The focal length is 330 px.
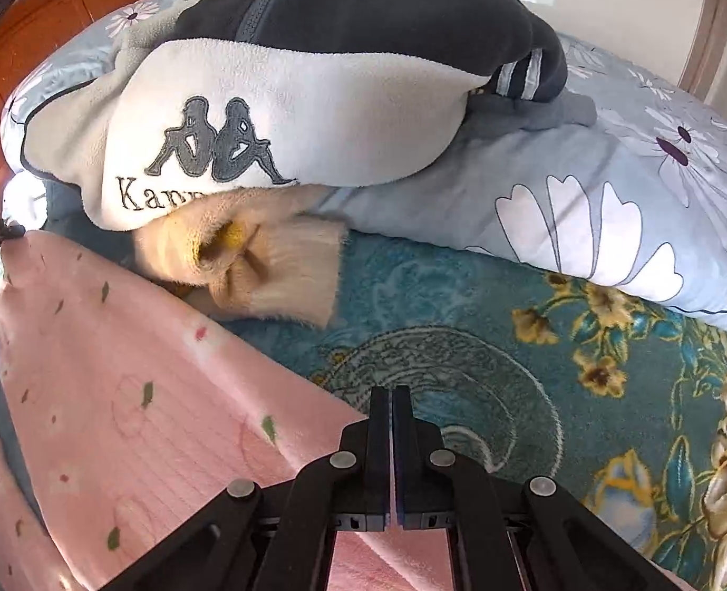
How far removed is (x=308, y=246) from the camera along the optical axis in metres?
0.20

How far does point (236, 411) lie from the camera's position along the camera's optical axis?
154 mm

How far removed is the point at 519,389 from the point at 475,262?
88 millimetres

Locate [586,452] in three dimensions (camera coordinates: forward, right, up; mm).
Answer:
(133, 124, -87)

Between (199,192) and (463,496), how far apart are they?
0.18 m

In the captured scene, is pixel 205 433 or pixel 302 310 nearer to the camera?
pixel 205 433

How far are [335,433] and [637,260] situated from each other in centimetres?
20.9

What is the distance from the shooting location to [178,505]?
5.11 inches

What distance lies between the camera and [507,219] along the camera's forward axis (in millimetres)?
179

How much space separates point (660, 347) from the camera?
15.5cm

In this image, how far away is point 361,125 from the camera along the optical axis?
141 millimetres

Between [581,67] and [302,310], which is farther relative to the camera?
[581,67]

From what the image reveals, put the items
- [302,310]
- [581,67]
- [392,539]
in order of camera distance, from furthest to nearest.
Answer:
1. [581,67]
2. [302,310]
3. [392,539]

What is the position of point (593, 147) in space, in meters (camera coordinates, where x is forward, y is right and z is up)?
(0.182, 0.173, 0.117)

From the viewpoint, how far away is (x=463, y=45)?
0.12 metres

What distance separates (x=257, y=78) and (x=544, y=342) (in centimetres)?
21.4

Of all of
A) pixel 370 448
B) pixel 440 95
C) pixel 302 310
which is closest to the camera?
pixel 370 448

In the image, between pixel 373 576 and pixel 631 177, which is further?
pixel 631 177

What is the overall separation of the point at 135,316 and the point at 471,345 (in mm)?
233

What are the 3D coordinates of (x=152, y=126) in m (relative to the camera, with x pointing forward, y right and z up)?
(0.128, -0.114, 0.091)

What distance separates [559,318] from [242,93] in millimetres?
222

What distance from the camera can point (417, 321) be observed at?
188 millimetres

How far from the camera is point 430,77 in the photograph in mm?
124
